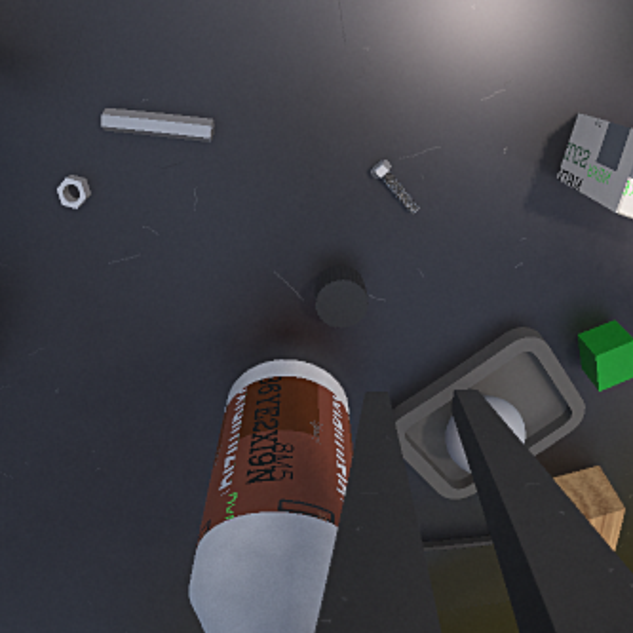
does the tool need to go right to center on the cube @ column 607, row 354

yes

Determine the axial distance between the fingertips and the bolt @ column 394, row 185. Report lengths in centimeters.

Estimated 10.9 centimeters.

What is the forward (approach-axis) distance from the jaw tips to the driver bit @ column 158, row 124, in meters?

I'd say 0.106 meters.

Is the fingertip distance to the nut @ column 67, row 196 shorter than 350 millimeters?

yes

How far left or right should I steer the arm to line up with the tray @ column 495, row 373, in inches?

2.5 inches right to line up with the tray @ column 495, row 373.

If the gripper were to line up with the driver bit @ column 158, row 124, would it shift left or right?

Left!

